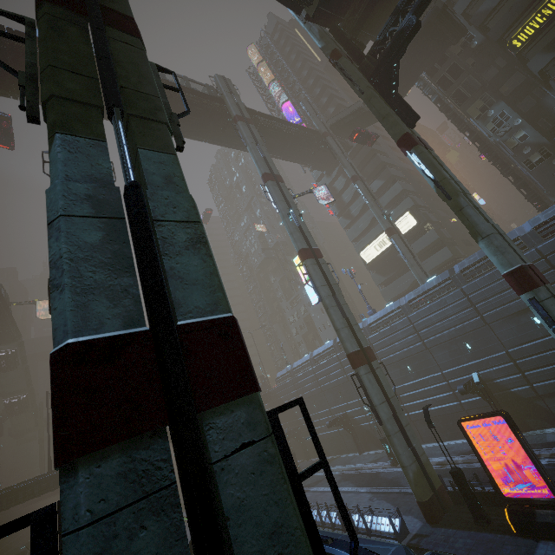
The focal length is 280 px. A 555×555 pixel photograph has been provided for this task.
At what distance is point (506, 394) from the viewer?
22938mm

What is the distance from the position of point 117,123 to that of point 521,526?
2077 centimetres

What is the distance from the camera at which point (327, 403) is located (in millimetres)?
40156

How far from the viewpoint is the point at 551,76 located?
27.5 m

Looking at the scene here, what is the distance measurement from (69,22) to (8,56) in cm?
2745

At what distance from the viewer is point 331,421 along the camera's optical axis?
115 ft

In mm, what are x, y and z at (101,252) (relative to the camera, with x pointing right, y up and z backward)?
(-2299, 322, -3615)

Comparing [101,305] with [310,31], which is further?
[310,31]

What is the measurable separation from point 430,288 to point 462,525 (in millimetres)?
18610

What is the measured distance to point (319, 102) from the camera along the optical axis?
5244 centimetres

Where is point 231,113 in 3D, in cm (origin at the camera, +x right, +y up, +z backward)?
(-513, 1815, -3066)

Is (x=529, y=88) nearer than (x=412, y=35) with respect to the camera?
No

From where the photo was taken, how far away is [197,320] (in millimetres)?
3725

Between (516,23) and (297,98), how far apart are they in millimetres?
38216

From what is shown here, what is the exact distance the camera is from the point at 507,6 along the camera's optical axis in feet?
94.2

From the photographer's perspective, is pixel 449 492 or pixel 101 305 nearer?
pixel 101 305

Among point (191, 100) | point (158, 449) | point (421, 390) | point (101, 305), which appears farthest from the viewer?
point (191, 100)

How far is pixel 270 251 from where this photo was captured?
219 feet

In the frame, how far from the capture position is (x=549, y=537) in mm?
11578

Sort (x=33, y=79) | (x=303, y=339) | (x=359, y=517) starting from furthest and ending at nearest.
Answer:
(x=303, y=339), (x=359, y=517), (x=33, y=79)

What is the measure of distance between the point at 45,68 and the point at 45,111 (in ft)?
3.12

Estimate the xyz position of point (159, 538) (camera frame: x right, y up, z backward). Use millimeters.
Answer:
(-1051, -2322, -2465)

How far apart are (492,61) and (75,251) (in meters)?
46.7
